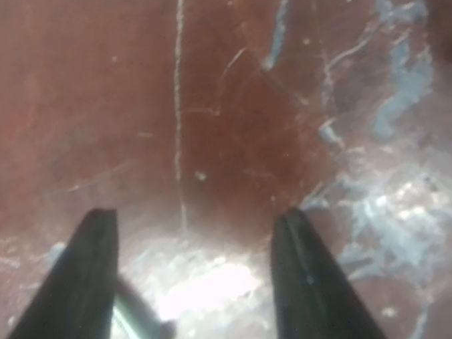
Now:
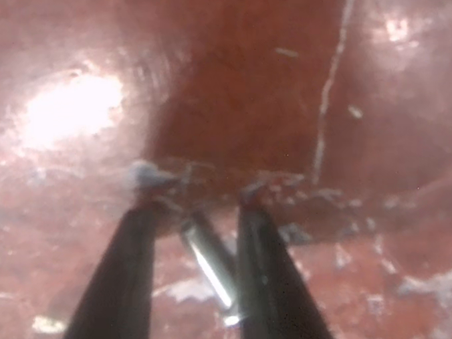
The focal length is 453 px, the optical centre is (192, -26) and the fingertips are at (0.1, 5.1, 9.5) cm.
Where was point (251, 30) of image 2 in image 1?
[119, 122]
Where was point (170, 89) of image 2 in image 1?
[73, 175]
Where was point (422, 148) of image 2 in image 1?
[255, 200]
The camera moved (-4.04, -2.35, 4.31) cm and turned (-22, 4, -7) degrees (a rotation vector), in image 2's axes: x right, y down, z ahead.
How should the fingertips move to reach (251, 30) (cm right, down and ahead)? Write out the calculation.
Same point in image 1: (119, 122)
Lens distortion: small
With the camera's turn undone = (119, 122) rotated by (22, -4, 7) degrees = (83, -67)
Disparity in x = 83 − 251 = -168 px
Pixels from centre = 83 − 192 = -109 px
Depth = (focal length × move right − pixels from centre × move ahead) / disparity = (453 × (-4.04) − (-109) × 4.31) / (-168) = (-1830.12 − (-469.79)) / (-168) = -1360.33 / (-168) = 8.1 cm
Right of the camera = (x − centre x) × depth / focal length = (251 − 192) × 8.1 / 453 = 1.1 cm
Down from the camera = (y − centre y) × depth / focal length = (30 − (-26)) × 8.1 / 453 = 1.0 cm
From the fingertips = (right, down, depth) − fingertips = (1.1, 1.0, 8.1) − (0.1, 5.1, 9.5) = (1.0, -4.1, -1.4) cm
Would closing now pinch that exact spot? no
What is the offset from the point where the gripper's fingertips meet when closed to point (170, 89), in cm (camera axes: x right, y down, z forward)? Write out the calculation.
Same point in image 1: (73, 175)
Lens distortion: small
With the camera's turn undone = (73, 175) rotated by (22, -4, 7) degrees = (37, -25)
Disparity in x = 37 − 170 = -133 px
Pixels from centre = 37 − 192 = -155 px
Depth = (focal length × move right − pixels from centre × move ahead) / disparity = (453 × (-4.04) − (-155) × 4.31) / (-133) = (-1830.12 − (-668.05)) / (-133) = -1162.07 / (-133) = 8.7 cm
Right of the camera = (x − centre x) × depth / focal length = (170 − 192) × 8.7 / 453 = -0.4 cm
Down from the camera = (y − centre y) × depth / focal length = (89 − (-26)) × 8.7 / 453 = 2.2 cm
From the fingertips = (right, down, depth) − fingertips = (-0.4, 2.2, 8.7) − (0.1, 5.1, 9.5) = (-0.5, -2.9, -0.8) cm
Would closing now pinch that exact spot? no
